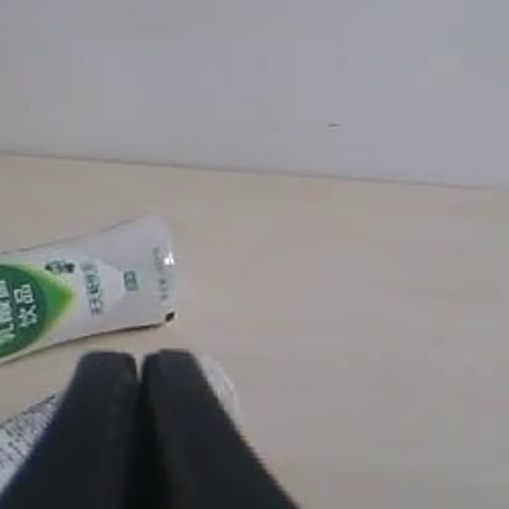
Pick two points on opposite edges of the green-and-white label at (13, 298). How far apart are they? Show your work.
Real size ≈ 4.9 cm
Opposite edges: (13, 265), (13, 353)
Apparent size = 353 − 265 = 88 px
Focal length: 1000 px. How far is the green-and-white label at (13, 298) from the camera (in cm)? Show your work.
Distance = focal length × real size / apparent size = 1000 × 4.9 / 88 = 55.7 cm
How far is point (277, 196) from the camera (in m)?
0.745
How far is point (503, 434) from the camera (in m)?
0.506
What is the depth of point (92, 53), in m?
0.777
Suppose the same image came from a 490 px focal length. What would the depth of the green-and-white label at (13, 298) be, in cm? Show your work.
Distance = focal length × real size / apparent size = 490 × 4.9 / 88 = 27.3 cm
